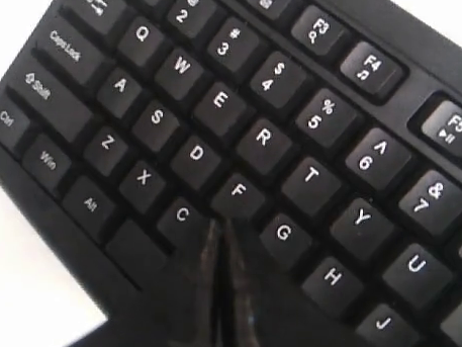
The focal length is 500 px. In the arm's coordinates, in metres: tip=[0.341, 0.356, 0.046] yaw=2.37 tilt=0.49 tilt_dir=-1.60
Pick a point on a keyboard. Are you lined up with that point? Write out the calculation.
Keyboard: at (205, 74)
Where the gripper would land: (259, 247)
Offset right in the picture: about -0.020 m
Offset up in the picture: about 0.055 m
Picture right, in the arm's axes = (cos(yaw), sin(yaw)) = (cos(2.37), sin(2.37)) = (-0.717, 0.697)
Picture up, in the arm's axes = (-sin(yaw), cos(yaw)) = (-0.697, -0.717)
Move = offset right * picture right + offset up * picture up = -0.020 * (-0.717, 0.697) + 0.055 * (-0.697, -0.717) = (-0.024, -0.053) m
Goal = tip + move = (0.341, 0.356) + (-0.024, -0.053) = (0.317, 0.303) m
Distance to move = sqrt((-0.024)^2 + (-0.053)^2) = 0.058 m
Lined up (within 0.02 m)? 0.058 >= 0.02, so no
